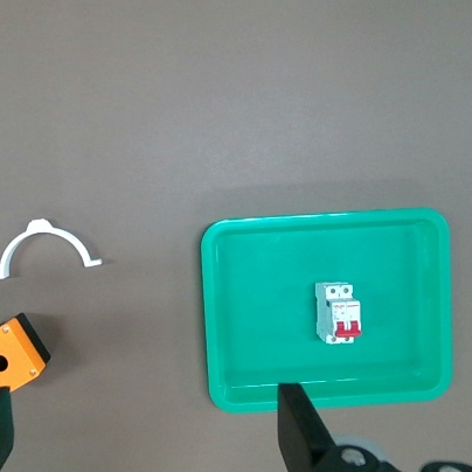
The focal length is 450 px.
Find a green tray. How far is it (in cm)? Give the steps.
Pixel: (263, 262)
Edge pixels: (204, 317), (450, 303)
Apparent size = √((450 - 204)² + (317 - 303)²) = 246 px
Actual size ≈ 32.9 cm
Distance from the camera = focal length × actual size / apparent size = 450 × 32.9 / 246 = 60.2 cm
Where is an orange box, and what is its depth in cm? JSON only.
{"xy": [9, 358], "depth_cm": 56.2}
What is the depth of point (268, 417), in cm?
63.8
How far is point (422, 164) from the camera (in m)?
0.618
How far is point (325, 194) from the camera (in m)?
0.620
